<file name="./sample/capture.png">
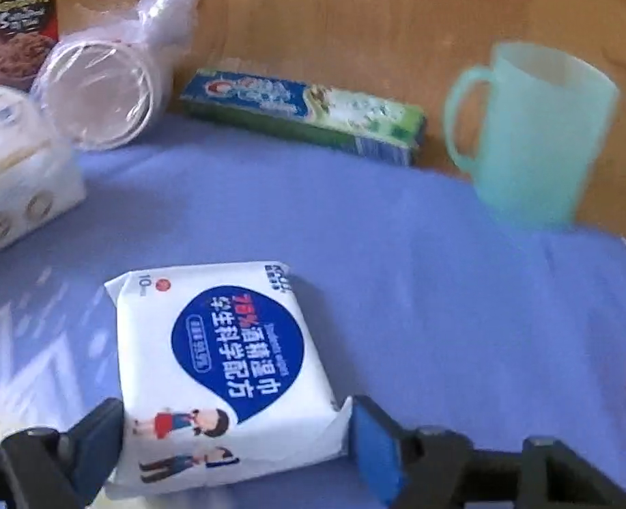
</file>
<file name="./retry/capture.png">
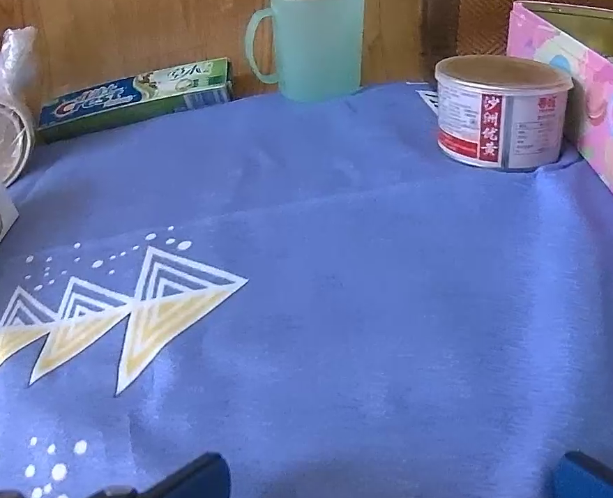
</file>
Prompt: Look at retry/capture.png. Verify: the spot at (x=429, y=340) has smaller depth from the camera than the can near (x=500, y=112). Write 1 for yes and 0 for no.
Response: 1

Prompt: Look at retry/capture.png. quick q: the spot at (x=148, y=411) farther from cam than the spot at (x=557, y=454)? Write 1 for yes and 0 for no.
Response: 1

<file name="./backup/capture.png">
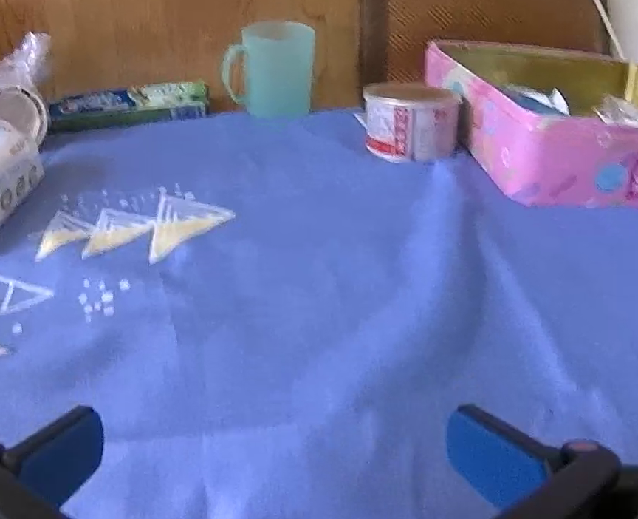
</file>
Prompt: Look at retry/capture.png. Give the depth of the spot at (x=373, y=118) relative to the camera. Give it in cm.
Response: 38.1 centimeters

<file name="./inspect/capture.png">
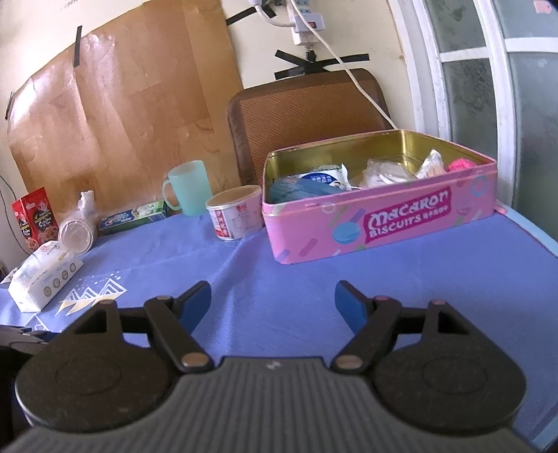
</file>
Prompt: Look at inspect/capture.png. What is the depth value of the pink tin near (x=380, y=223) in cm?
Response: 25.3 centimeters

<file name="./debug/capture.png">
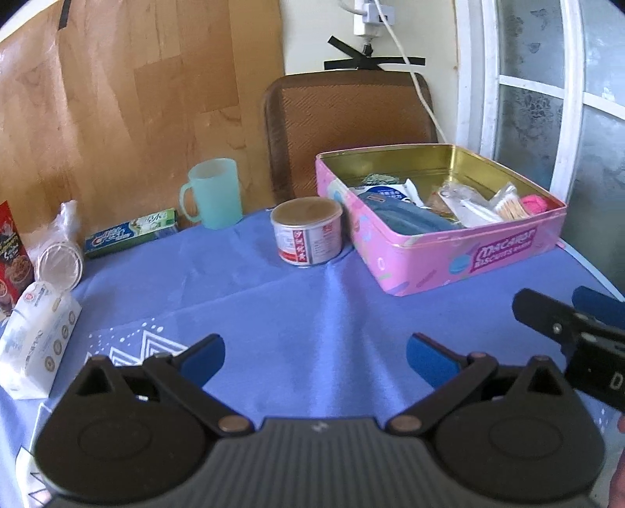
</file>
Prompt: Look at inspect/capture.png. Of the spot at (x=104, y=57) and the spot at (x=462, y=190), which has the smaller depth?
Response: the spot at (x=462, y=190)

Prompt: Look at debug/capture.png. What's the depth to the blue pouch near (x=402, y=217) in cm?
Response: 33.6 centimeters

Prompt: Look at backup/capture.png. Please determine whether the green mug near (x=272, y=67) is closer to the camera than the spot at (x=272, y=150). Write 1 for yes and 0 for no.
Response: 0

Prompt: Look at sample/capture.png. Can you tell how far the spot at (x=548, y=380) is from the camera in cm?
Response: 18.4 centimeters

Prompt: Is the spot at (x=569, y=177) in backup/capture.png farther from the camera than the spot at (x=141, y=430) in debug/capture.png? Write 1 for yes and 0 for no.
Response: 1

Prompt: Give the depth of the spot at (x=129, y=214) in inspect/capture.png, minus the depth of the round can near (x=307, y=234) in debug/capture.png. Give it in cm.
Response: 24.8 centimeters

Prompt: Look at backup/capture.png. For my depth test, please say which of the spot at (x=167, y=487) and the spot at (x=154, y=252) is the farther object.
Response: the spot at (x=154, y=252)

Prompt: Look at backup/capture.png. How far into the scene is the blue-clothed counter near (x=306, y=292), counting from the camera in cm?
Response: 30.1 centimeters

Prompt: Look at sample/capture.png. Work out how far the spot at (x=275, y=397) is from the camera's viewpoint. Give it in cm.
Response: 13.3 centimeters

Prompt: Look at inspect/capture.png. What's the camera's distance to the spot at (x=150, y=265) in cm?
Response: 35.3 centimeters

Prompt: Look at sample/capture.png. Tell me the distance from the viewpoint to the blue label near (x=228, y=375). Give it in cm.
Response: 13.7 centimeters

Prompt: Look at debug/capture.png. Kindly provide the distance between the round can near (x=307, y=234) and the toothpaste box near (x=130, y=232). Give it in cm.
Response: 34.2 centimeters

